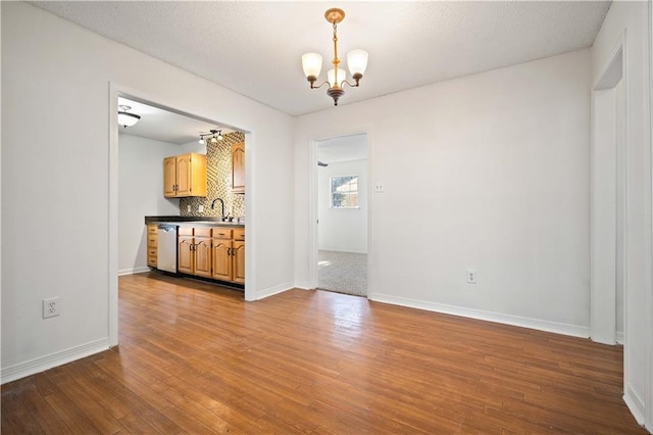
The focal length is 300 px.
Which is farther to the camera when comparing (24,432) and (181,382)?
(181,382)

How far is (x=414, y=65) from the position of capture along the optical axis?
288 cm

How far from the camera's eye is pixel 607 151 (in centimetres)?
239

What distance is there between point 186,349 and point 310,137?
3.05m

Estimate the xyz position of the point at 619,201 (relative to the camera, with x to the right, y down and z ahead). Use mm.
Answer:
(2337, -126, 2361)

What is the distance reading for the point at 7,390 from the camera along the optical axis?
1790 mm

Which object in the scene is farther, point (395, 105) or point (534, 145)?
point (395, 105)

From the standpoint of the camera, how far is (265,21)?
2.20 meters

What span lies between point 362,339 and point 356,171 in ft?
19.6

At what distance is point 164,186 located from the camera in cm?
600

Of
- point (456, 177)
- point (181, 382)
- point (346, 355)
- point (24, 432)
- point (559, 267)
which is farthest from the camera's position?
point (456, 177)

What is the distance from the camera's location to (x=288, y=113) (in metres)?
4.29

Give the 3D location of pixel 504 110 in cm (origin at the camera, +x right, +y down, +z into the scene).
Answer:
(176, -105, 292)

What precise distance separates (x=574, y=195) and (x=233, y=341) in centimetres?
323

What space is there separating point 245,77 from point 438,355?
124 inches

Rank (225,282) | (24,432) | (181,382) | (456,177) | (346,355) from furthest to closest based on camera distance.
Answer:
1. (225,282)
2. (456,177)
3. (346,355)
4. (181,382)
5. (24,432)

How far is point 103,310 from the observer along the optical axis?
234cm

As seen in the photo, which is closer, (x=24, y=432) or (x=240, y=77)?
(x=24, y=432)

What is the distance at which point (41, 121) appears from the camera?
2.04 meters

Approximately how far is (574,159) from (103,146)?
396 cm

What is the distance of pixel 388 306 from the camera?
3.43 metres

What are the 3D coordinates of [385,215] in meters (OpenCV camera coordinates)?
(0.72, -0.02, 3.62)

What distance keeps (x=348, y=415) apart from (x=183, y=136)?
551 centimetres
